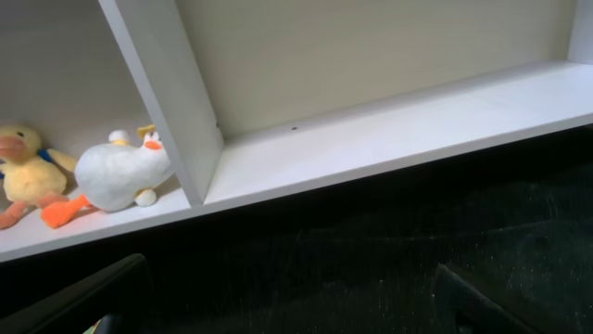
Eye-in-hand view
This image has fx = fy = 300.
Query: Turn this photo upside down. Is the white plush duck then to the right or left of the gripper?
Result: right
Query: Bucketing x into two bins where bin 0 is the right half, which does the white plush duck fall in, column 1 or column 0?
Result: column 1
